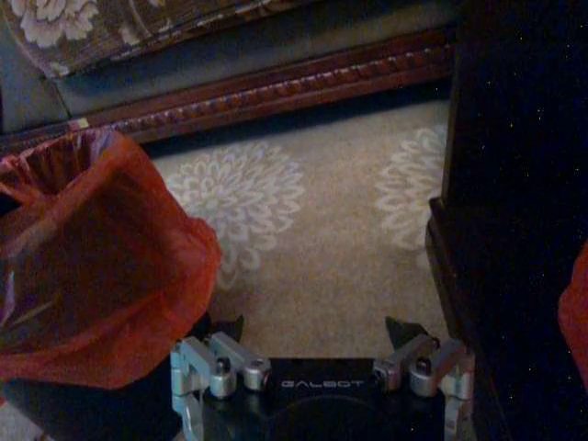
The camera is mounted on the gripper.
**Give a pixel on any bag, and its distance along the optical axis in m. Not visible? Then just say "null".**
x=92, y=267, 0.284 metres

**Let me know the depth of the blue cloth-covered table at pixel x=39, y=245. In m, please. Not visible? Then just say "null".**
null

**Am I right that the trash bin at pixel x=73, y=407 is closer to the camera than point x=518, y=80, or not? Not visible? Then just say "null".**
Yes.

